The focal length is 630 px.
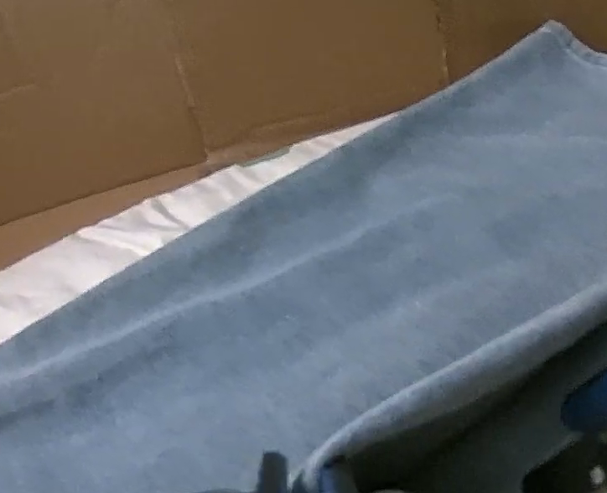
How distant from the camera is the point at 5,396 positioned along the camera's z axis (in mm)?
283

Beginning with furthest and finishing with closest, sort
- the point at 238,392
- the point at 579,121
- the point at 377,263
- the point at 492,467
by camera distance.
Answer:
the point at 579,121 → the point at 377,263 → the point at 238,392 → the point at 492,467

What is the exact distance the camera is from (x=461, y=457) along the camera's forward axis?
20.4cm

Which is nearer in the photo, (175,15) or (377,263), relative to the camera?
(377,263)

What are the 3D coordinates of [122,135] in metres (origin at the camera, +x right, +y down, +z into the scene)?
(-0.158, -0.100, 0.530)

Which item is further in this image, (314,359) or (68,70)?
(68,70)

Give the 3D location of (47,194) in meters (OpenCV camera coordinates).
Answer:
(-0.237, -0.052, 0.549)

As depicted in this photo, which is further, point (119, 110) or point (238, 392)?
point (119, 110)

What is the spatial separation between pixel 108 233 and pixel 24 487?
0.215 metres

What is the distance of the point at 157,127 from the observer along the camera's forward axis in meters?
0.531

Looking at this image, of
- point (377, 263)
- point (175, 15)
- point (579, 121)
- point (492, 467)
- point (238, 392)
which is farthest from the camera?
point (175, 15)

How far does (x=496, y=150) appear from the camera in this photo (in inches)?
15.11

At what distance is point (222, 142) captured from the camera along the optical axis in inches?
21.40

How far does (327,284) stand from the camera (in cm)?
31.1

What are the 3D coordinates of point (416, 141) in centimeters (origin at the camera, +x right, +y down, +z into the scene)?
(7.4, -7.1, 40.8)

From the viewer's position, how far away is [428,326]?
0.273m

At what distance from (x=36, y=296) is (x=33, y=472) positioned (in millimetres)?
161

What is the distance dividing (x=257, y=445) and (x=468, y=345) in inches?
3.87

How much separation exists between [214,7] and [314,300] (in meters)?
0.291

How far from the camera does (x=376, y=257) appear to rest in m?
0.321

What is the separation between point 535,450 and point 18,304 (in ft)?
1.059

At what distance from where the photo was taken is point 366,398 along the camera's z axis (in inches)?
9.79

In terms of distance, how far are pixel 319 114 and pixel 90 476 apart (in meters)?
0.377
